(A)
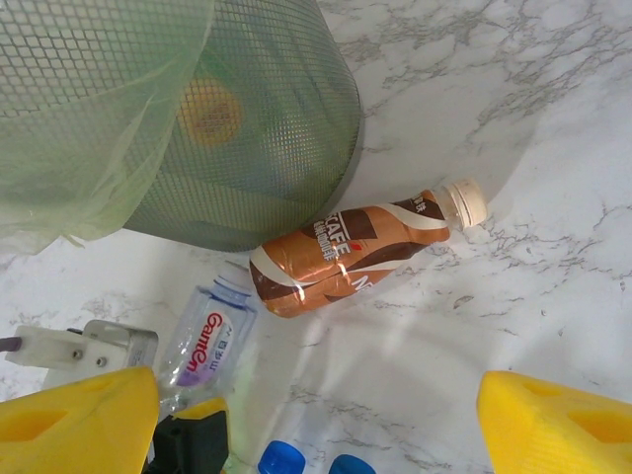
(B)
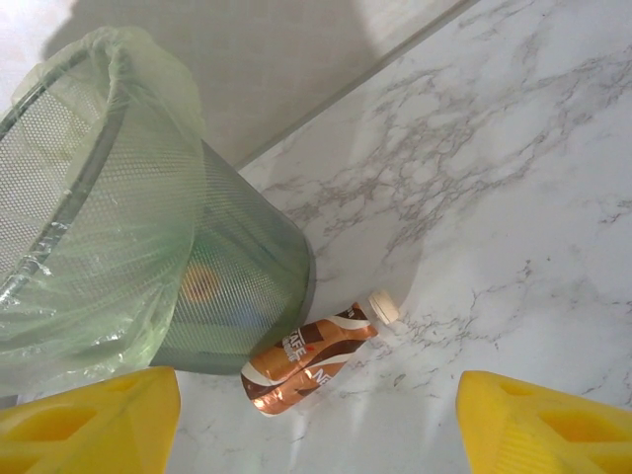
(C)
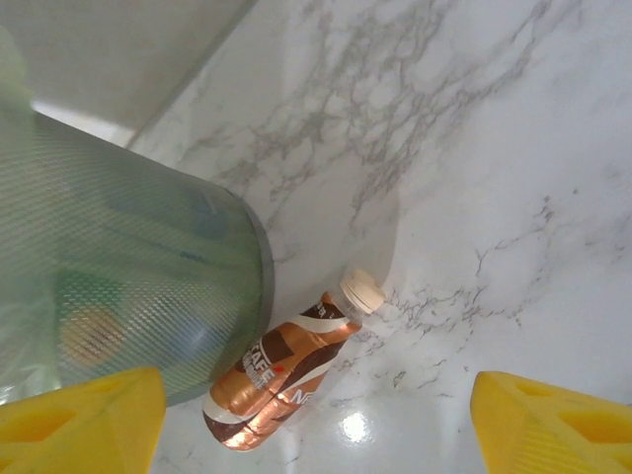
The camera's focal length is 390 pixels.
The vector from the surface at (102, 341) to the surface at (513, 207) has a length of 26.4 centimetres.
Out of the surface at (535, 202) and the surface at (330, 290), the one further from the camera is the surface at (330, 290).
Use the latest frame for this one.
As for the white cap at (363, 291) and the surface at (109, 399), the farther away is the white cap at (363, 291).
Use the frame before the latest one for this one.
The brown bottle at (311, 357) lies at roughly 35.8 centimetres from the camera.
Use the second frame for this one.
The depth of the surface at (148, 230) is 25.6 centimetres.
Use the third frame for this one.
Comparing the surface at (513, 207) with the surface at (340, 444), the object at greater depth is the surface at (340, 444).
